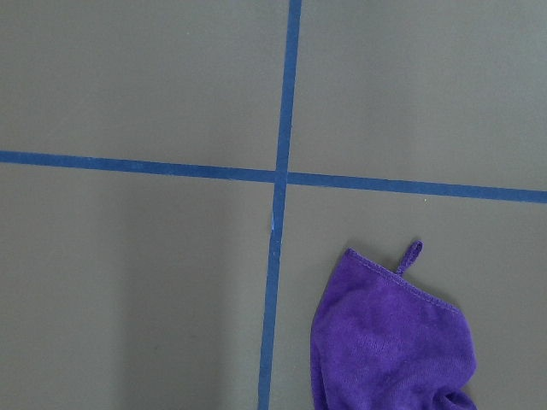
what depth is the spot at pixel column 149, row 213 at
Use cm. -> 33.2 cm
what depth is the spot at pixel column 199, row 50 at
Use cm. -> 33.1 cm
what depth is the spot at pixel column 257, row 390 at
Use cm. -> 33.2 cm
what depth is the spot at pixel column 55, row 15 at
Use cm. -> 33.3 cm
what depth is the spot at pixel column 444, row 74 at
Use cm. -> 32.9 cm
